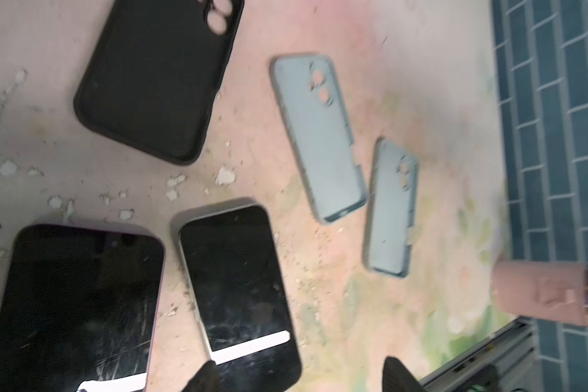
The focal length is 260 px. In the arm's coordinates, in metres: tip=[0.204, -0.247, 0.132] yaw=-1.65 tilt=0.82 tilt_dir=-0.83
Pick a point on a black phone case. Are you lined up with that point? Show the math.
Black phone case: pixel (151, 81)
Spot straight below the gripper: (200, 310)
Error right in the picture ≈ -0.037 m
Error up in the picture ≈ 0.147 m
Picture right, in the arm's axes = (cos(yaw), sin(yaw)) = (cos(-1.65), sin(-1.65)) = (-0.079, -0.997)
Picture up, in the arm's axes = (-sin(yaw), cos(yaw)) = (0.997, -0.079)
Move = error right * picture right + error up * picture up = -0.037 * (-0.079, -0.997) + 0.147 * (0.997, -0.079) = (0.149, 0.025) m
Goal = tip + move = (0.204, -0.247) + (0.149, 0.025) = (0.353, -0.222) m
Distance to move = sqrt(0.149^2 + 0.025^2) = 0.151 m
Lined up (within 0.02 m)? 0.151 >= 0.02, so no
